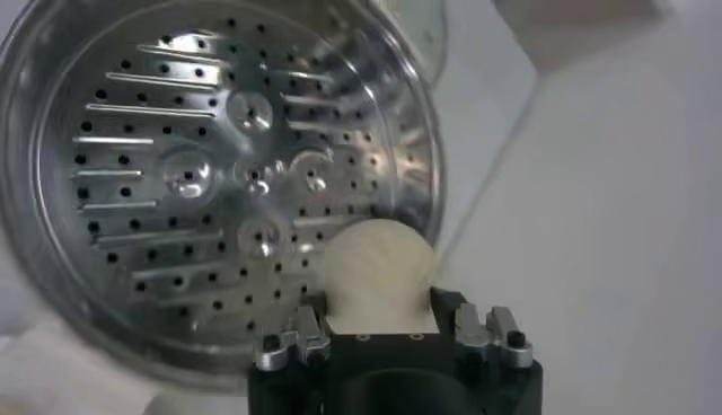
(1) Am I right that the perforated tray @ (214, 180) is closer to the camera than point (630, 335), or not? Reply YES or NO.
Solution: YES
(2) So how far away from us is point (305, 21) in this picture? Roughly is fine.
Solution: 33 cm
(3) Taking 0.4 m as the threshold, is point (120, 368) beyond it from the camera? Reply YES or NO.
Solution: NO
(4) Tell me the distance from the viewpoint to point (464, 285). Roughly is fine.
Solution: 55 cm
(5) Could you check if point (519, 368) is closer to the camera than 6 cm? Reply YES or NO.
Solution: NO
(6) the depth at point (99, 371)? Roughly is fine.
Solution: 21 cm
